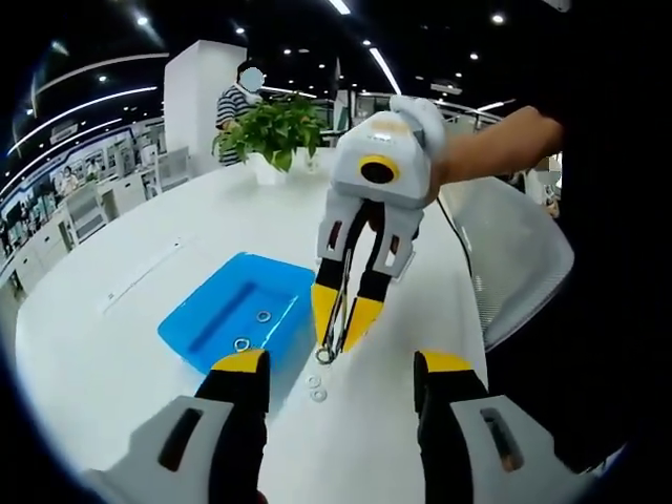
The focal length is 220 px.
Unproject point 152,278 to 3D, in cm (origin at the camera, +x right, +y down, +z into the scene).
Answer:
(-34.9, 5.0, 30.0)

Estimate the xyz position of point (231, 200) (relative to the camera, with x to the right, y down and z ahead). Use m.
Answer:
(-0.346, -0.166, 0.632)

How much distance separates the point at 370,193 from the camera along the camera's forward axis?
0.17 m

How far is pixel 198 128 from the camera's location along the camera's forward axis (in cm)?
221.6

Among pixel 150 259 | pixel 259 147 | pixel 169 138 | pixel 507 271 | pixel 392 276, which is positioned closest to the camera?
pixel 392 276

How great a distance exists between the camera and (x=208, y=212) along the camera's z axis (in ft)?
1.80

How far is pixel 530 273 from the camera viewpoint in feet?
0.77

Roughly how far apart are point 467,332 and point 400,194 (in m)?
0.21

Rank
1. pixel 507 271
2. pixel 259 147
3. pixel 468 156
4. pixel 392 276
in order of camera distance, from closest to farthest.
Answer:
pixel 392 276 < pixel 468 156 < pixel 507 271 < pixel 259 147

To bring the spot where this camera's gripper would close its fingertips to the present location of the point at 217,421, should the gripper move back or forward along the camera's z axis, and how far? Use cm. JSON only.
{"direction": "back", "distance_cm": 7.0}

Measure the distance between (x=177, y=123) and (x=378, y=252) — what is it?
3632 millimetres

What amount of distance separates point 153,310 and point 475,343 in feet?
1.51

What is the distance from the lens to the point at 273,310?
0.27 metres

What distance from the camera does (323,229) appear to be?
184mm

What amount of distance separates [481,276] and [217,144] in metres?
0.83

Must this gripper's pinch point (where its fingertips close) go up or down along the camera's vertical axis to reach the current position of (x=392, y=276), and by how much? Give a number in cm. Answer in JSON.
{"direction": "up", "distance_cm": 4.0}

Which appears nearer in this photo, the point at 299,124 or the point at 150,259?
the point at 150,259

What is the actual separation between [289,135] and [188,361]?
65.4 centimetres

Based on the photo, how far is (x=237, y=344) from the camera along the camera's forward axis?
0.22m

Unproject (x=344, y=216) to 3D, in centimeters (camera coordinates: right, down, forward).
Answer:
(0.4, -3.0, 18.4)

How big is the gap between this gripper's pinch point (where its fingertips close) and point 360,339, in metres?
0.14

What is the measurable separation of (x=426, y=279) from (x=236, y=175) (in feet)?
3.11

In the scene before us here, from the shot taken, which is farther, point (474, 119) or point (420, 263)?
point (474, 119)

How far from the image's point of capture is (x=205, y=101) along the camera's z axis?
2.10 m

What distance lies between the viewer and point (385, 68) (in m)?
3.58

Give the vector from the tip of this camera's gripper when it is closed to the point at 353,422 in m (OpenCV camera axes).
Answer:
(0.008, 0.097, 0.043)
